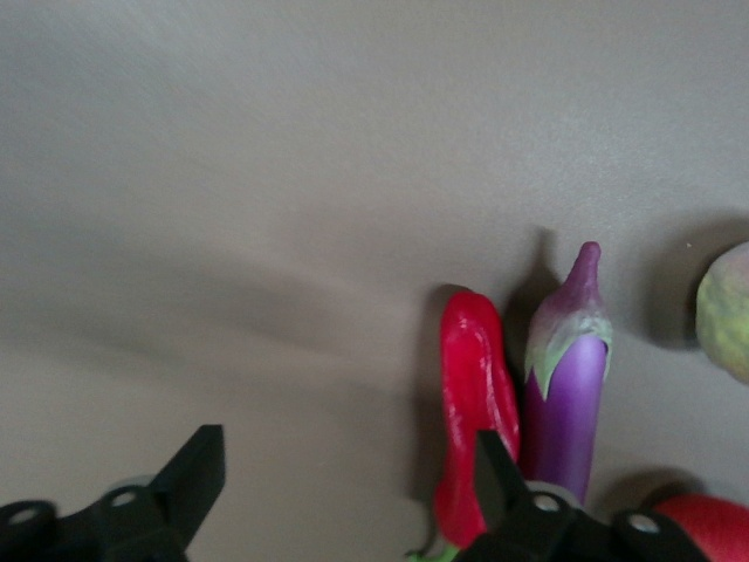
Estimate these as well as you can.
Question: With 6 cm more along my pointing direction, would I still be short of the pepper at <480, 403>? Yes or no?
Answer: No

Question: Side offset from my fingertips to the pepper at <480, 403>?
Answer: 2.3 in to the right

